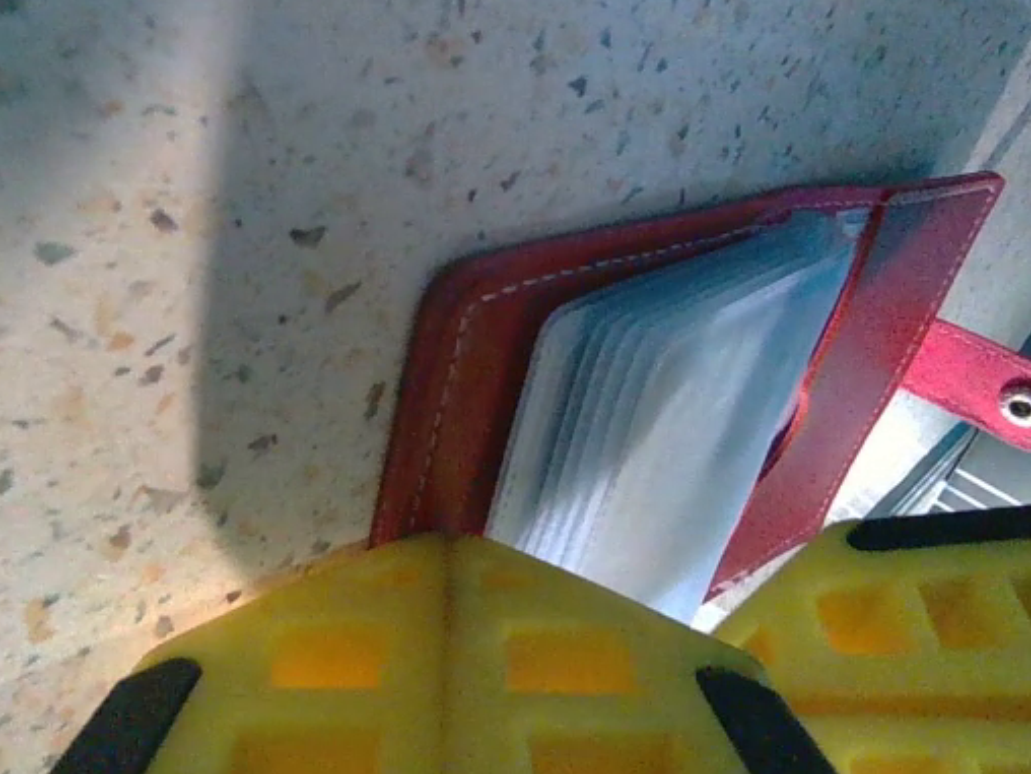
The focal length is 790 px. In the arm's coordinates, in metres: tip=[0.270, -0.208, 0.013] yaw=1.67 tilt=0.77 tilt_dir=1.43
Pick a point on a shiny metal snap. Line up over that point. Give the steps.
Shiny metal snap: pixel (1023, 403)
Spot straight below the gripper: (415, 551)
Offset right in the image ≈ 0.158 m
Offset up in the image ≈ -0.054 m, ignoring height (the point only appears above the landing spot because of the viewpoint)
Image right, in the arm's axes = (cos(yaw), sin(yaw)) = (cos(1.67), sin(1.67)) = (-0.099, 0.995)
Image up, in the arm's axes = (-sin(yaw), cos(yaw)) = (-0.995, -0.099)
Move = offset right · image right + offset up · image up = 0.158 · (-0.099, 0.995) + (-0.054) · (-0.995, -0.099) = (0.038, 0.163) m
Target = tip + move = (0.270, -0.208) + (0.038, 0.163) = (0.308, -0.045) m
Length of the move = √(0.038² + 0.163²) = 0.167 m
Lined up before the move (within 0.02 m)? 0.167 ≥ 0.02, so no
